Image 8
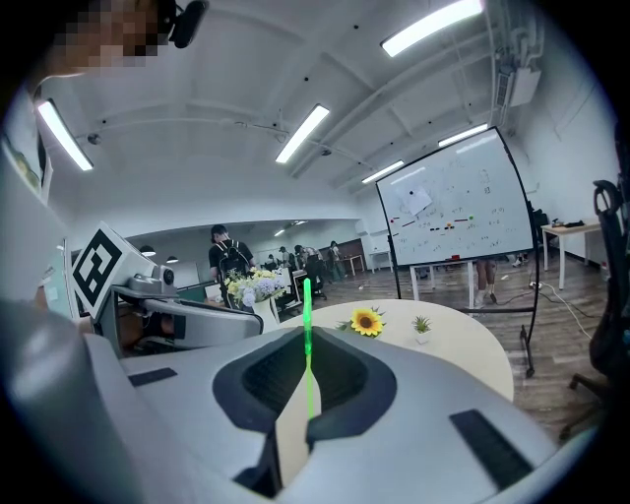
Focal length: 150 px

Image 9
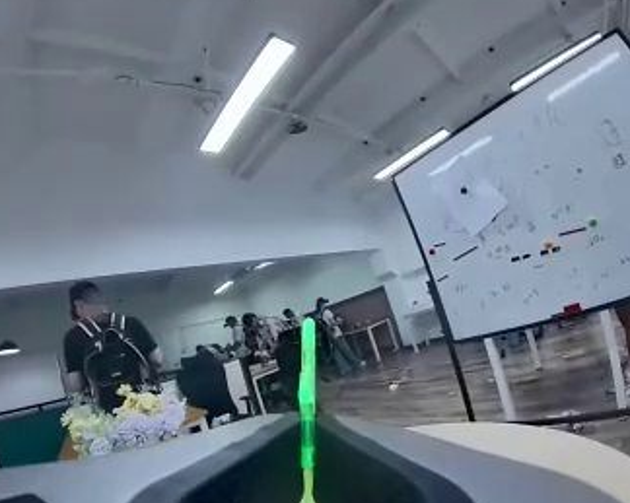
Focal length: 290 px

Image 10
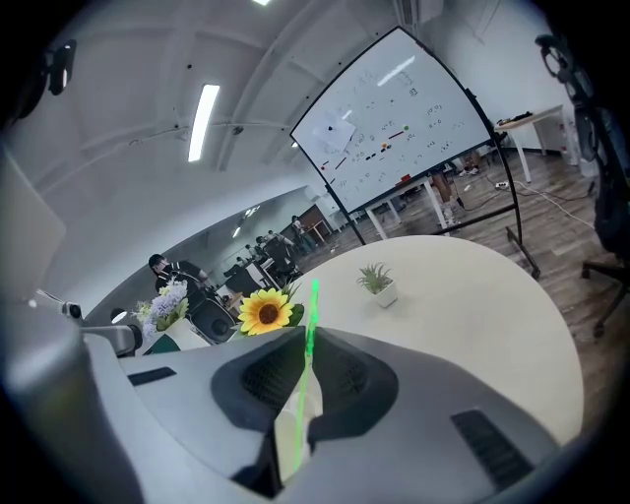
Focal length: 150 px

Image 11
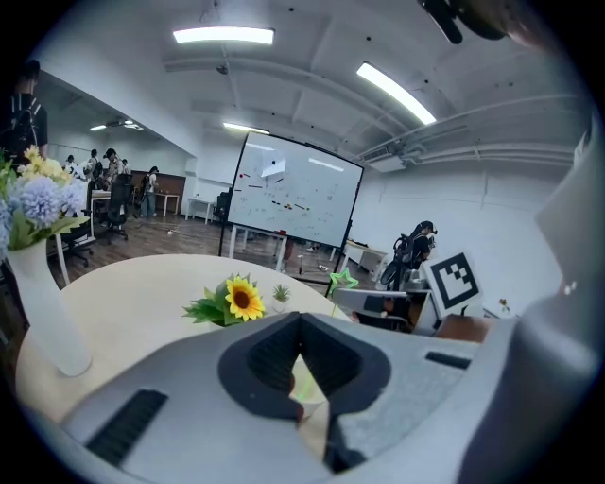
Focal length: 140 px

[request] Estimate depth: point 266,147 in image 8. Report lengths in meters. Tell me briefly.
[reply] I'd estimate 2.63m.
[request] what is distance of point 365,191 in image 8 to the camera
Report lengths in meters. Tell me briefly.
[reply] Around 4.76m.
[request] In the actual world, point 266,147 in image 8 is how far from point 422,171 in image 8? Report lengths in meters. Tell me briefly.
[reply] That's roughly 2.92m.
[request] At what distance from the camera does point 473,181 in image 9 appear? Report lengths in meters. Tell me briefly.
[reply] 1.14m from the camera.
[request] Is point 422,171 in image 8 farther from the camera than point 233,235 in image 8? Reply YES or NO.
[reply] NO
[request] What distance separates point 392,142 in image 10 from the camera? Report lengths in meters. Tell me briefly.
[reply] Looks like 0.74m.
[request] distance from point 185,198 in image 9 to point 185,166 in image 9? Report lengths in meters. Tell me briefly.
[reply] Roughly 0.47m.
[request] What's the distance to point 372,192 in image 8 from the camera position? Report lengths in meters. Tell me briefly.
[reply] The depth is 4.56m.
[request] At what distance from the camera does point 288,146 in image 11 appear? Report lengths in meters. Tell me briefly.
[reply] Estimated at 1.15m.
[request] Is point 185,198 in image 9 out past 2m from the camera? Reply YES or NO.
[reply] YES
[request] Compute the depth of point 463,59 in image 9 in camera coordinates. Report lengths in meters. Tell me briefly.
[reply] Around 2.92m.
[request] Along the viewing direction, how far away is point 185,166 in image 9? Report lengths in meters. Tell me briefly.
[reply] The camera is 3.36m from point 185,166 in image 9.
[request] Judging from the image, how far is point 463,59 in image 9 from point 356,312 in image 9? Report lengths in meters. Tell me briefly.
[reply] They're about 3.96m apart.
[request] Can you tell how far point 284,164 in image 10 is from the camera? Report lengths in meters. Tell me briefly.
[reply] About 4.25m.
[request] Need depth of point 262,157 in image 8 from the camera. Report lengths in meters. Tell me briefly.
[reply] Looks like 2.85m.
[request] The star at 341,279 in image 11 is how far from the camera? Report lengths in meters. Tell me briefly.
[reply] About 0.22m from the camera.
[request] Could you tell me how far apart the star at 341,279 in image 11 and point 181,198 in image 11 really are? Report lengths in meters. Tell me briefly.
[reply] Straight line: 5.34m.
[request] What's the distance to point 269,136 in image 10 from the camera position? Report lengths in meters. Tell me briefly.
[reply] Approximately 3.00m.
